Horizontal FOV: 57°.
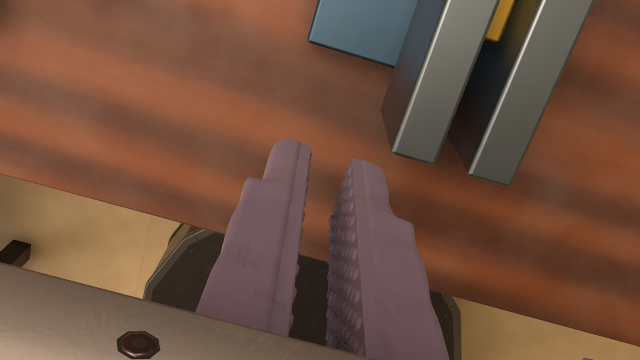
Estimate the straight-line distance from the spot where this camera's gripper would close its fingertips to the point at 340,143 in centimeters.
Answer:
15.0

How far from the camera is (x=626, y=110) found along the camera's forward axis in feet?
1.06

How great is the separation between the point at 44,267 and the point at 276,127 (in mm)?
1152

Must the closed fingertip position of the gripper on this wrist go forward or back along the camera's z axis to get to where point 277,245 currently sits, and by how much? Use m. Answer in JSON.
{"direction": "back", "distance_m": 0.069}

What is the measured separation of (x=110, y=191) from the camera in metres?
0.35

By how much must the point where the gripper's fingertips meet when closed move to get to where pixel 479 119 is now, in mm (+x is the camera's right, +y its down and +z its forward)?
(68, -28, 67)

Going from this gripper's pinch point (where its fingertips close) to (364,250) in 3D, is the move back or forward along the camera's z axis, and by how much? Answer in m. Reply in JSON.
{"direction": "back", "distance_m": 0.058}

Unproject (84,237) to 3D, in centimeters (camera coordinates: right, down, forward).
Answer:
(-50.6, 12.4, 126.9)

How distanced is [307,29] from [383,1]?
0.04 meters

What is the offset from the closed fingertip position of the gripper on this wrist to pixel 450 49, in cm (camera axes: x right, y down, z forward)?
(5.0, -5.2, 4.3)

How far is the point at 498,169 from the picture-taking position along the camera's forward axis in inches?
9.70

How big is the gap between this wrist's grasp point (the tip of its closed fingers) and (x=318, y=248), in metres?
0.18

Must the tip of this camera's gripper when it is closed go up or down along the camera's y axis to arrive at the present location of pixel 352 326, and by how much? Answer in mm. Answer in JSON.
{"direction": "down", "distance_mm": 26}

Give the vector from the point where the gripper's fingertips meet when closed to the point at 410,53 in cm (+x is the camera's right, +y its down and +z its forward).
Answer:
(4.0, -5.8, 7.8)

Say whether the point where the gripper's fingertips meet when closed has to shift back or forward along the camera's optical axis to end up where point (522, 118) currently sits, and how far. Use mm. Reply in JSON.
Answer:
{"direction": "forward", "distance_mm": 52}

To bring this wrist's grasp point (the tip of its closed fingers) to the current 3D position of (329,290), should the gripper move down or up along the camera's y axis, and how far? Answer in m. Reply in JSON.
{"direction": "down", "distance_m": 0.026}

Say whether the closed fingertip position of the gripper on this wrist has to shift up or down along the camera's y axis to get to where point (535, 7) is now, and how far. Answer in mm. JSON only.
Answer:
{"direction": "up", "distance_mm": 67}

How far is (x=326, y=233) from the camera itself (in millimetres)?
355

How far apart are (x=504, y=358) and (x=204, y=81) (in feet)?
4.07

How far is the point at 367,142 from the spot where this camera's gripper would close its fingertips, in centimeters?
15.1
